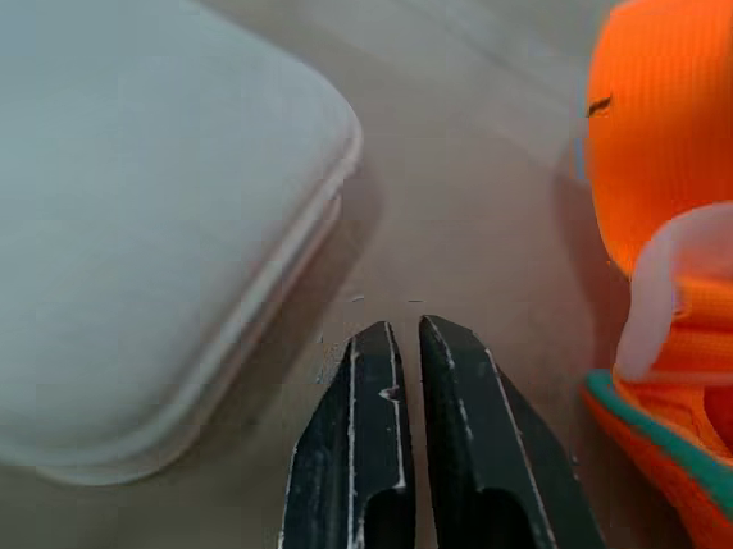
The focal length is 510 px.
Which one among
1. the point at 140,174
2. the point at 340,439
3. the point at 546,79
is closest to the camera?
the point at 340,439

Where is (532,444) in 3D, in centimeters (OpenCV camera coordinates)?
(2.1, 2.1, 6.2)

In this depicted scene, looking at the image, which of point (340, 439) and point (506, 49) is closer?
point (340, 439)

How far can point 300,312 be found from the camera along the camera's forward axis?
106 mm

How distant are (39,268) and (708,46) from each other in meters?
0.135

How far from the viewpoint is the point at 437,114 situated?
0.523 feet

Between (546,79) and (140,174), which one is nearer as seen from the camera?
(140,174)

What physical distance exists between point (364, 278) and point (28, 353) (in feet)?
0.224

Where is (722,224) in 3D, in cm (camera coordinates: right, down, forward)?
(7.1, -1.0, 10.0)

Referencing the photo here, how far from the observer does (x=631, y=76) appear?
11.6 cm

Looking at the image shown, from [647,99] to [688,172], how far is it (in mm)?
19

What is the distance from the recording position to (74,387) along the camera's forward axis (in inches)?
2.84

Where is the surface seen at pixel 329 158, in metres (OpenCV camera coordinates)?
(-0.009, -0.027, 0.118)

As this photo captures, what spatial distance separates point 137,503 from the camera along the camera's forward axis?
78mm

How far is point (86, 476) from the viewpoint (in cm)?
7.6

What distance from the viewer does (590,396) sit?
114 mm

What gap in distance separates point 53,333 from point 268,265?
0.126ft

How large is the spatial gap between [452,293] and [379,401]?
0.061m

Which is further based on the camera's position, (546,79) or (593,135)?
(546,79)

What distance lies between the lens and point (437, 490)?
2.82 inches

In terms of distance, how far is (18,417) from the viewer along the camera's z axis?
7.0 cm

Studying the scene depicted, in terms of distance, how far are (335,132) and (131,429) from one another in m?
0.080

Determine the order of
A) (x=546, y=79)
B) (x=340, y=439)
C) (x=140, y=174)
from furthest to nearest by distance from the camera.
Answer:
(x=546, y=79) → (x=140, y=174) → (x=340, y=439)
